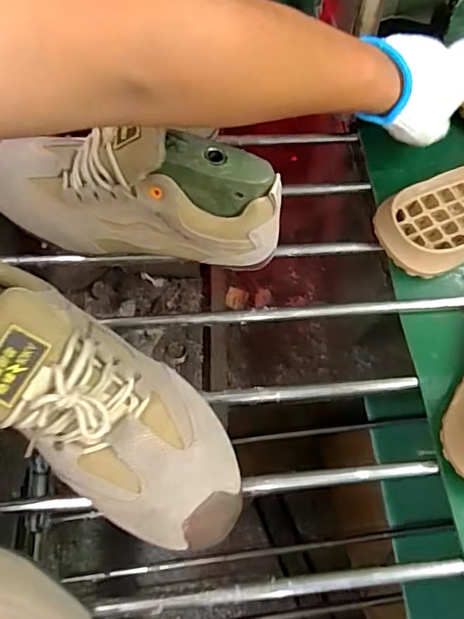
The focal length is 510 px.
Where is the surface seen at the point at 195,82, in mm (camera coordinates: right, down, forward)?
(-18, -125, 279)

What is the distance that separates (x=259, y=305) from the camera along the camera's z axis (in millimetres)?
737

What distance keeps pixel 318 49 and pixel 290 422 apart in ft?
1.760

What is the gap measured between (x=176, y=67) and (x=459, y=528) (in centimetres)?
36.5

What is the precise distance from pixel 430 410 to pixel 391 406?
323mm

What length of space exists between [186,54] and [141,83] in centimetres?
2.7

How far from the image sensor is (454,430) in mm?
390

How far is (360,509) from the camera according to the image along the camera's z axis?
33.16 inches

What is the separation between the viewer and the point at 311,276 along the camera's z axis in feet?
2.422

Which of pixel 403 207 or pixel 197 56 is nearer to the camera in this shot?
pixel 197 56

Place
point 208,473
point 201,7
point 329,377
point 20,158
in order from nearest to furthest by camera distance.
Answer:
point 201,7, point 208,473, point 20,158, point 329,377

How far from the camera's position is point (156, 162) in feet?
1.256

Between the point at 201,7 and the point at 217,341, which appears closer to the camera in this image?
the point at 201,7

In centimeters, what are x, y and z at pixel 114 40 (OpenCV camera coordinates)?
(-5.1, -12.3, 23.5)

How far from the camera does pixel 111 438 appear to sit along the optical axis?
1.118 feet

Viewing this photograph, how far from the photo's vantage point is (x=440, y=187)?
1.591 feet

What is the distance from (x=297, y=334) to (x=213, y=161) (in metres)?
0.349

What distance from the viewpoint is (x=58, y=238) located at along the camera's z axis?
0.467 meters

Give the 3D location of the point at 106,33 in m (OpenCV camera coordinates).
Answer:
(-0.054, -0.124, 0.230)

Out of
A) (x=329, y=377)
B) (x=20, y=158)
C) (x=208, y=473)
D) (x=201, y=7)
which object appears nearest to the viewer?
(x=201, y=7)

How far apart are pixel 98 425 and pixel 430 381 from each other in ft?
0.886

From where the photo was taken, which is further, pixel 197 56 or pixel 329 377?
pixel 329 377

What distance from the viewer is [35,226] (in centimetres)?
46.7
